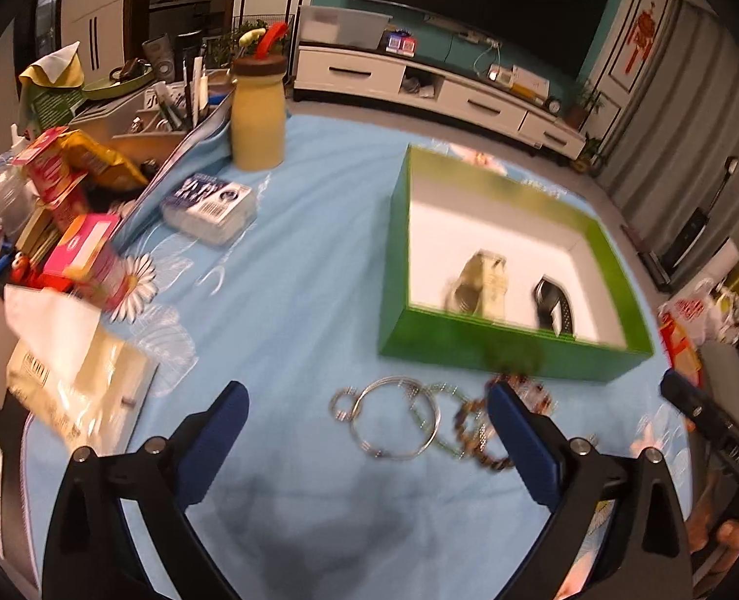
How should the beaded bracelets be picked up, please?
Please grip them gently and lift slowly so that the beads don't snag or the strings break.
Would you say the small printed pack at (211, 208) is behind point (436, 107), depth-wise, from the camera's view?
Nope
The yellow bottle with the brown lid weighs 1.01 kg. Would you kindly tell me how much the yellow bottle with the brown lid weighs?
The yellow bottle with the brown lid weighs 1.01 kg.
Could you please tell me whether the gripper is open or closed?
The gripper is open, with its two jaws spread well apart.
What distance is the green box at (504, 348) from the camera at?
0.191 metres
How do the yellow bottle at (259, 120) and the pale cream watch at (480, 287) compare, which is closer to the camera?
The pale cream watch
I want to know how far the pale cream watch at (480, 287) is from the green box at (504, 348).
0.051 metres
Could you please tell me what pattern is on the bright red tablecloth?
The tablecloth is blue, with a floral pattern.
